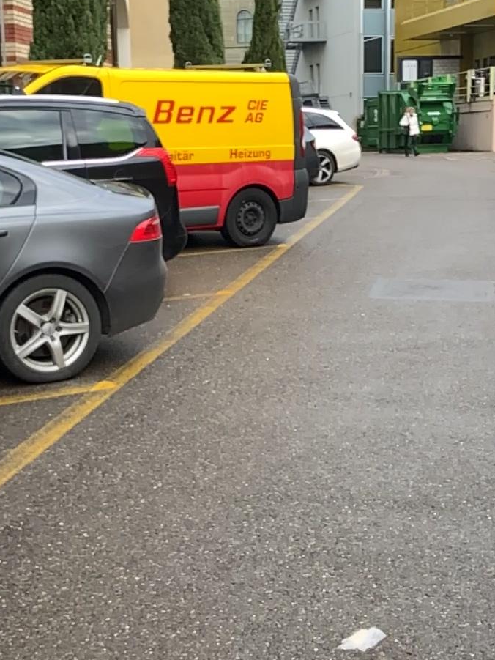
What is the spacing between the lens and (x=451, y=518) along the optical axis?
4386 millimetres

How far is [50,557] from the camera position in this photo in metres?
4.06

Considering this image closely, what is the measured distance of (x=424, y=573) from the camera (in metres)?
3.91

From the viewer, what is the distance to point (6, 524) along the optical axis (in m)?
4.37

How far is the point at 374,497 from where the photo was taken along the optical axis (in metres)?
4.62

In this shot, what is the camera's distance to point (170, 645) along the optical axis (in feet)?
11.2

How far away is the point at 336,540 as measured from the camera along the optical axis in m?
4.20
